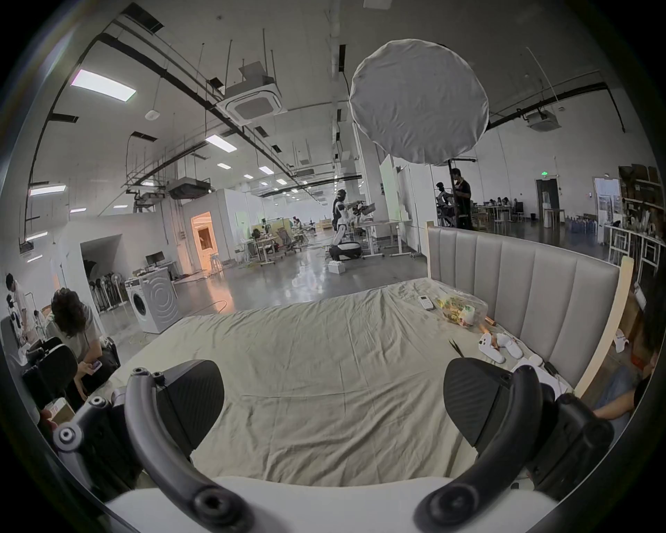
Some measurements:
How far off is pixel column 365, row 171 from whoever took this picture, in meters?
5.65 m.
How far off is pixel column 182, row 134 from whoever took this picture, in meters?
4.28 m.
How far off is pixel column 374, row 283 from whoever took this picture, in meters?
2.69 m.
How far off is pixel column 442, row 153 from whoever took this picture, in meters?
1.00 m.
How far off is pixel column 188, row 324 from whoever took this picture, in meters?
1.16 m.
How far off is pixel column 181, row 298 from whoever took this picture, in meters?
3.74 m.
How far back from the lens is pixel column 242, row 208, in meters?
7.26 m.
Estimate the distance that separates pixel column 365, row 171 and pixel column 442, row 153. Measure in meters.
5.18 m.
